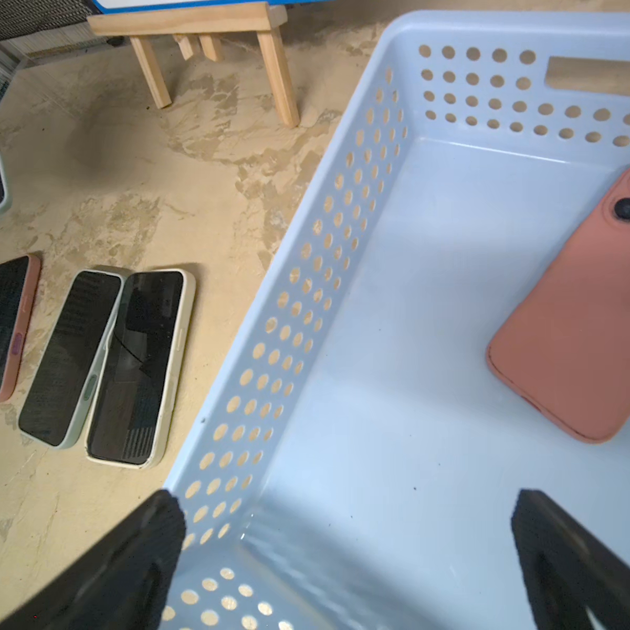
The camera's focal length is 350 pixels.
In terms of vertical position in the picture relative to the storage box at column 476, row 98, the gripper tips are further down.
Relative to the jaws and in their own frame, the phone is 15.3 cm right, 0.3 cm up and 11.7 cm forward.
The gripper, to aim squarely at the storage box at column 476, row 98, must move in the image up.
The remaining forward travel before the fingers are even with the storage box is 20.2 cm.
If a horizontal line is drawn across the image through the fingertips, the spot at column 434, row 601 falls below it.
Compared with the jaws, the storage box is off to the right.
